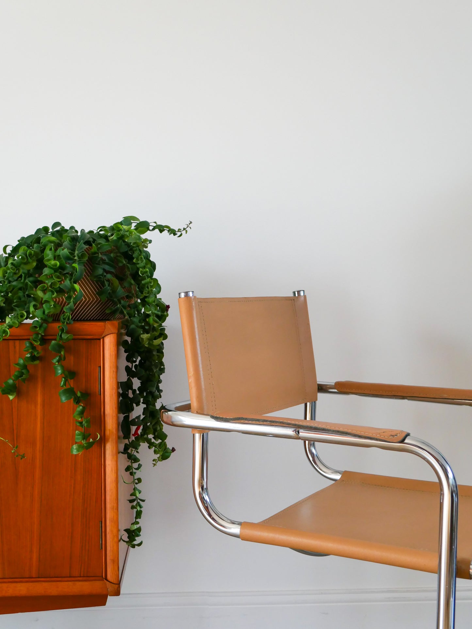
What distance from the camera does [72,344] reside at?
1041 millimetres

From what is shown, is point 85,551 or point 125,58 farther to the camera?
point 125,58

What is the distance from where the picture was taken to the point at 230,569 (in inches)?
61.0

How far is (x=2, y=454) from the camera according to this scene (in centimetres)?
105

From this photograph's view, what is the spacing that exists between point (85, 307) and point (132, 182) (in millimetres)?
585

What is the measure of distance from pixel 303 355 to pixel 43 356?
0.64 metres

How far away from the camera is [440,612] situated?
2.32ft

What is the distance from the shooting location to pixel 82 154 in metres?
1.53

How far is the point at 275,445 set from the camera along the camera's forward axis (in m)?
1.57

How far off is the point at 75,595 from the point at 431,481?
88 centimetres

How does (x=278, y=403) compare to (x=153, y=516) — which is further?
(x=153, y=516)

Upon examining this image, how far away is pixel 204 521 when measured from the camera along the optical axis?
5.12 ft

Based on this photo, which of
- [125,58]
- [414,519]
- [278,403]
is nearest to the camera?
[414,519]

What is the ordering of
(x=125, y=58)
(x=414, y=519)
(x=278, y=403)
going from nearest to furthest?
(x=414, y=519) → (x=278, y=403) → (x=125, y=58)

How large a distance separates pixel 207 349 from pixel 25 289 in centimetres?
42

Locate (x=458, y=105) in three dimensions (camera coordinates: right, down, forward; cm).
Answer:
(73, -69, 156)

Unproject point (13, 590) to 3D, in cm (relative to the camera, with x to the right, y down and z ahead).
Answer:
(-49, 61, 104)

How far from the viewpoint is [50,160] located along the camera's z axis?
60.0 inches

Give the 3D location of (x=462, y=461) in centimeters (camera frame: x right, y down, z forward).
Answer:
(75, 49, 158)

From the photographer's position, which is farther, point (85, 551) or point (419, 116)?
point (419, 116)

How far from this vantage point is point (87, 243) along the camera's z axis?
1066 millimetres

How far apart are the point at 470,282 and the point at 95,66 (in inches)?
55.2

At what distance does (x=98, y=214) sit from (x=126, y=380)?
62cm
